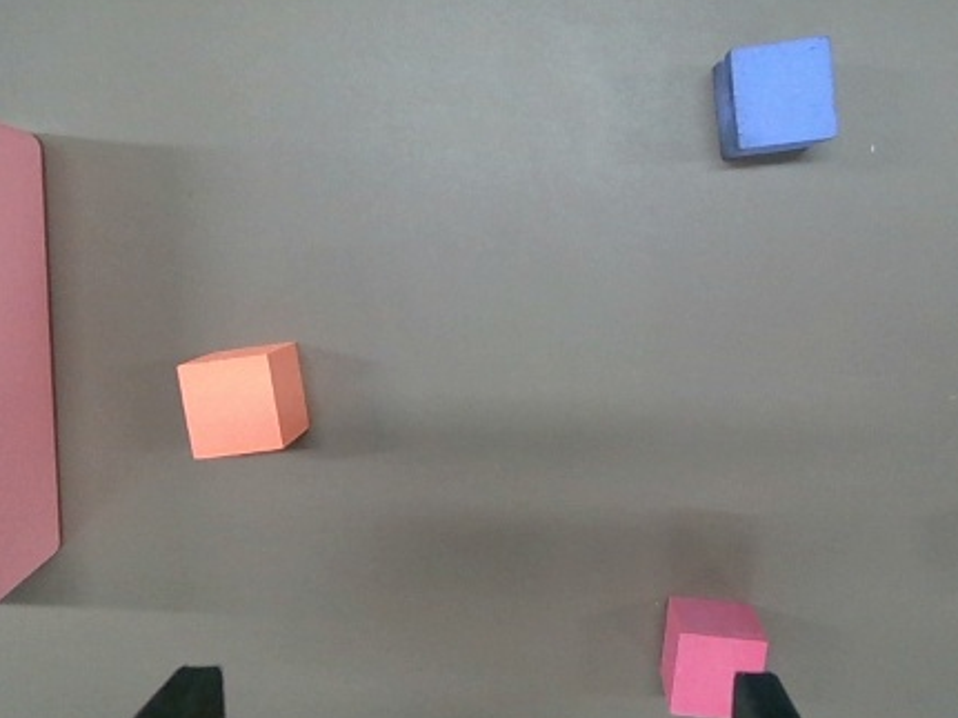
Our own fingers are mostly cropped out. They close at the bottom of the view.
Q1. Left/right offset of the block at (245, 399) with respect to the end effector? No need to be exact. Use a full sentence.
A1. In the left-right direction, the block at (245, 399) is displaced from the claw by 174 mm to the left.

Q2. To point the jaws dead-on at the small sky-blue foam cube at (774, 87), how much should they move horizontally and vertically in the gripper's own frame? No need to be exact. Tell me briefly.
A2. It's 150 mm to the right and 195 mm up.

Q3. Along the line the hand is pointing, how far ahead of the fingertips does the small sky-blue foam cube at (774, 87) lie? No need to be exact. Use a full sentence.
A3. Only counting the approach direction, the small sky-blue foam cube at (774, 87) is forward of the fingertip plane by 359 mm.

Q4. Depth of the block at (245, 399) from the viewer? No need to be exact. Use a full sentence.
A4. The block at (245, 399) has a depth from the camera of 543 mm.

